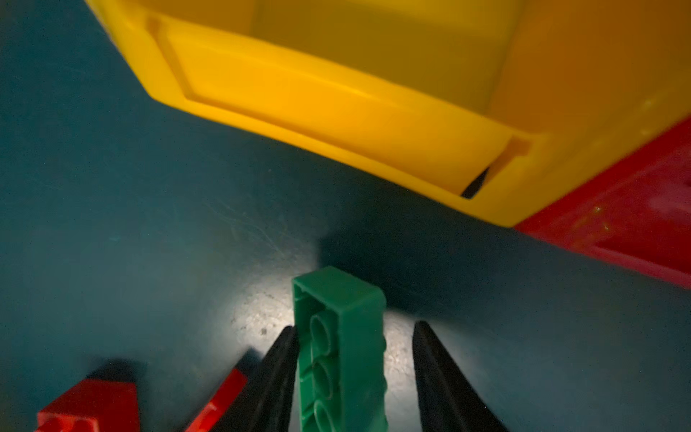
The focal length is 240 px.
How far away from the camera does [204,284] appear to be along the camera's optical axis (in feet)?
0.398

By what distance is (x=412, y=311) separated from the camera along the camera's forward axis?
11.2 centimetres

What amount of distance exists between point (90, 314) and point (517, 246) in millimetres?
216

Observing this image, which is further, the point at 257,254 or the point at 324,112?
the point at 257,254

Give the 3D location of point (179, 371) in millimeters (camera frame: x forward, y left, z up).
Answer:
(128, 88, -83)

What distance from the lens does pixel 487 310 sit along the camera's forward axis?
0.356ft

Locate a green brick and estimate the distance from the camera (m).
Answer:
(342, 359), 0.073 m

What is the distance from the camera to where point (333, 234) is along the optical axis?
112 millimetres

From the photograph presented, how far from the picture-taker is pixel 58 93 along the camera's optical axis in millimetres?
120

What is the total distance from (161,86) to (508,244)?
13.8 centimetres

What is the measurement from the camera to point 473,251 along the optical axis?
107mm

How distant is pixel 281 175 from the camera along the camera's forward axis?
0.368 feet

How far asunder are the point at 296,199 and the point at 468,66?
90 millimetres

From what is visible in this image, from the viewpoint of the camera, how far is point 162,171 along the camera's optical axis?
0.388 feet

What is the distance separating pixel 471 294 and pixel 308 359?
2.91 inches

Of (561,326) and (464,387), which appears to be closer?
(464,387)

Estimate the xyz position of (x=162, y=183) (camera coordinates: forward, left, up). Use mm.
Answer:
(119, 90, 9)
